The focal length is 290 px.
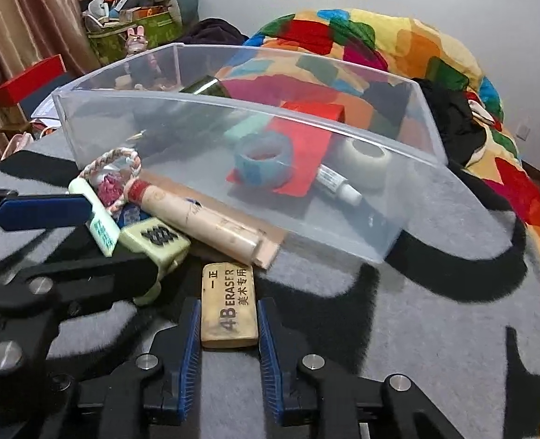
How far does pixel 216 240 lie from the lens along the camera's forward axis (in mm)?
132

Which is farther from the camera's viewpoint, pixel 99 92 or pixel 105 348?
pixel 99 92

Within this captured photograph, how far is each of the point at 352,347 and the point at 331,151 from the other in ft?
0.290

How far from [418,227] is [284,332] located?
0.452 feet

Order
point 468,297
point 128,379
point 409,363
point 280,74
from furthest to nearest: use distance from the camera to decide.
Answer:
point 280,74, point 468,297, point 409,363, point 128,379

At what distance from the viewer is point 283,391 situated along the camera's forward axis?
0.068 m

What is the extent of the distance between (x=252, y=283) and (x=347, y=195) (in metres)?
0.062

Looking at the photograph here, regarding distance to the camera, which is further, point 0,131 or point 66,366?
point 0,131

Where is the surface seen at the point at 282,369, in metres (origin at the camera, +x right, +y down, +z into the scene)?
(0.005, 0.043, 0.075)

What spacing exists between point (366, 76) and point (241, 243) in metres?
0.197

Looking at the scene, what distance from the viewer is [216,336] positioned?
107 millimetres

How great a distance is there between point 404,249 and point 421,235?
0.87 inches

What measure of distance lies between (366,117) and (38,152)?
33.8cm

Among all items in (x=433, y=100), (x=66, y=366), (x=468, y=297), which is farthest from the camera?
(x=433, y=100)

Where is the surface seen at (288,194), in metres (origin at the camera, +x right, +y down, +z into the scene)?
(0.010, -0.013, 0.150)

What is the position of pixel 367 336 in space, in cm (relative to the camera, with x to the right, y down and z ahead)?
(4.8, 5.4, 12.5)

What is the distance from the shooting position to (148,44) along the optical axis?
4.426ft

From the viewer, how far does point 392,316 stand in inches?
5.27

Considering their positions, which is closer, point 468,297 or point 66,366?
point 66,366

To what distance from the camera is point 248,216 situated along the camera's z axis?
170 millimetres

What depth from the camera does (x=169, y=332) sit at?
0.088m

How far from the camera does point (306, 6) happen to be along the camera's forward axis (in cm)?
133.7

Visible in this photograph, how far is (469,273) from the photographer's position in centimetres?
15.6
